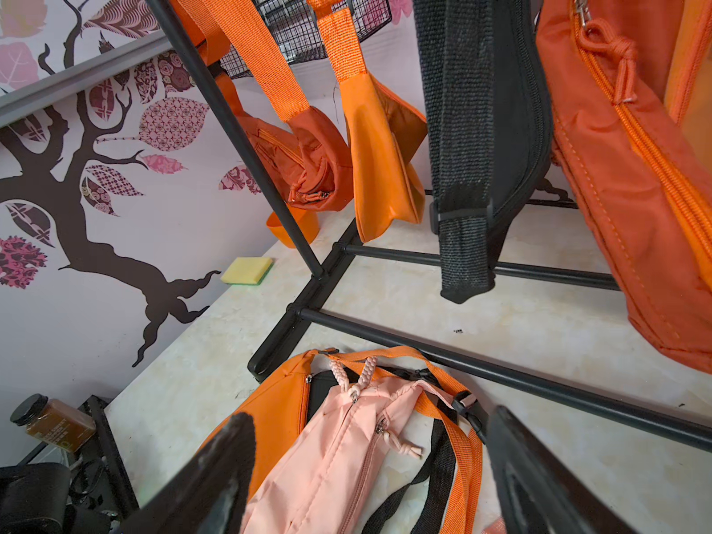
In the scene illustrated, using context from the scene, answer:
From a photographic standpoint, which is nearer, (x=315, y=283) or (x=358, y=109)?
(x=358, y=109)

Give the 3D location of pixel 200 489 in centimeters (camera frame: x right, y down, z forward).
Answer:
(-3.5, 4.7, 7.1)

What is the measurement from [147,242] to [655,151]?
784 millimetres

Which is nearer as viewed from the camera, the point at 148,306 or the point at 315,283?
the point at 315,283

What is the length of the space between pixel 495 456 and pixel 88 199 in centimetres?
73.5

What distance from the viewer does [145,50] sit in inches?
21.88

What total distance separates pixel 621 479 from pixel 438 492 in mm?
169

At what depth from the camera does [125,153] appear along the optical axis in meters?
0.592

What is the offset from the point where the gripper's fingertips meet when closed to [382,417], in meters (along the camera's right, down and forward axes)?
(0.025, 0.106, 0.236)

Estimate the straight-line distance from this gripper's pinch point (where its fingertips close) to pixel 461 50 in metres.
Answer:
0.145

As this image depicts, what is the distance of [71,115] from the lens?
527 mm

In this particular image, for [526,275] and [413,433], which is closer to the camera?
[413,433]

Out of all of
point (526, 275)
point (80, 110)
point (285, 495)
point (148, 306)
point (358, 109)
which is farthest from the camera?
point (148, 306)

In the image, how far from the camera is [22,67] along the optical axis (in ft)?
1.563

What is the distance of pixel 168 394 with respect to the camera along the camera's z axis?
0.563 m

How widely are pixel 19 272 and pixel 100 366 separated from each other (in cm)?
21.6

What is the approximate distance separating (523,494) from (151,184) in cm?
75.4

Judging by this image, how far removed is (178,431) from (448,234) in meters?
0.539

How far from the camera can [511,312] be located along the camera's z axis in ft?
1.390

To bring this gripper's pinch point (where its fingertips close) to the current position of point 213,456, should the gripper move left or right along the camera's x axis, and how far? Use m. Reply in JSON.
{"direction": "left", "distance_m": 0.041}

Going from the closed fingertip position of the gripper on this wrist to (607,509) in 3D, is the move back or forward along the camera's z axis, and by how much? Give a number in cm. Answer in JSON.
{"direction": "back", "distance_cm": 3.9}

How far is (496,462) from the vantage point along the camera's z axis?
0.090m

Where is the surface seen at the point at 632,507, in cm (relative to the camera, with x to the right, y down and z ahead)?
(24.3, 19.6, 25.7)

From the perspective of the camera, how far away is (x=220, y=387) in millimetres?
530

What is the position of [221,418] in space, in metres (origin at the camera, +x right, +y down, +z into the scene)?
(-0.208, 0.219, 0.485)

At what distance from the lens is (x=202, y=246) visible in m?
0.732

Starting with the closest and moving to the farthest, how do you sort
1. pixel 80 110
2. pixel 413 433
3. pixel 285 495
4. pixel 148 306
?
pixel 285 495 < pixel 413 433 < pixel 80 110 < pixel 148 306
